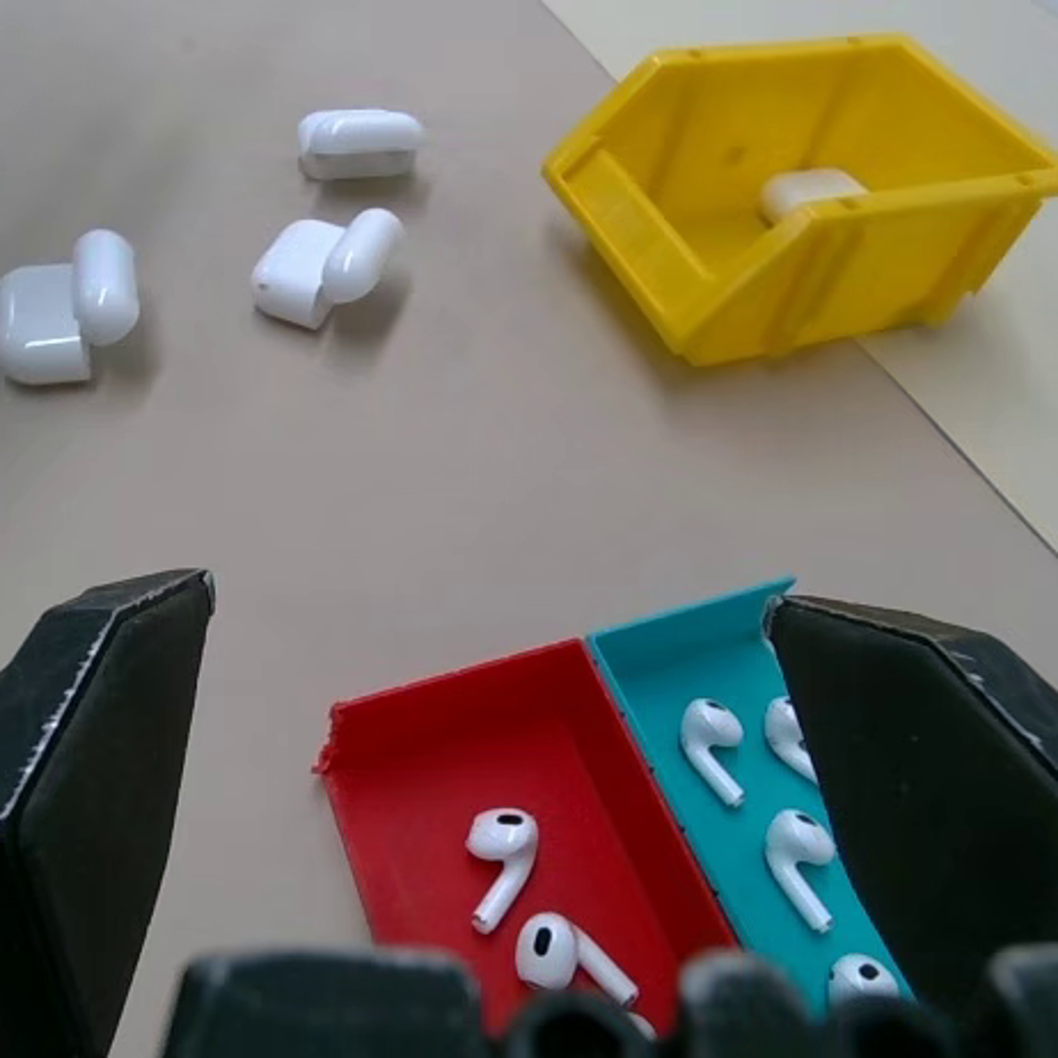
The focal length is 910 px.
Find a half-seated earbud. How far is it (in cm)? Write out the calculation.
Position in the image: (502, 834)
Edges: (501, 809), (501, 919)
Size in the image = 919 - 809 = 110 px
True size ≈ 2.6 cm
Distance from the camera = focal length · true size / size in the image = 910 · 2.6 / 110 = 21.5 cm
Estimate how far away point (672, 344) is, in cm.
33.1
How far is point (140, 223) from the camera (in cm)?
36.3
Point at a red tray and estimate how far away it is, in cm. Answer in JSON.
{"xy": [523, 731], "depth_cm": 24.6}
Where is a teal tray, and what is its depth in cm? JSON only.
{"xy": [706, 651], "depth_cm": 27.0}
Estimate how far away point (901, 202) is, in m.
0.312
